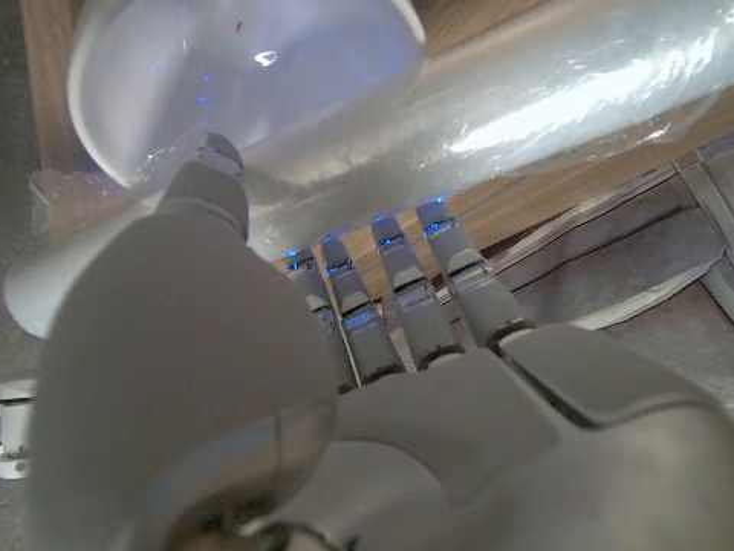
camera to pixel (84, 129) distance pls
The camera is 11.2 centimetres from pixel (84, 129).
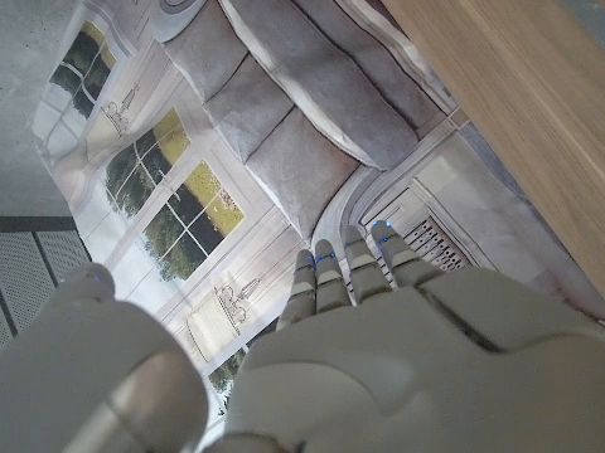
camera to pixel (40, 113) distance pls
The camera is 78.3 centimetres from pixel (40, 113).
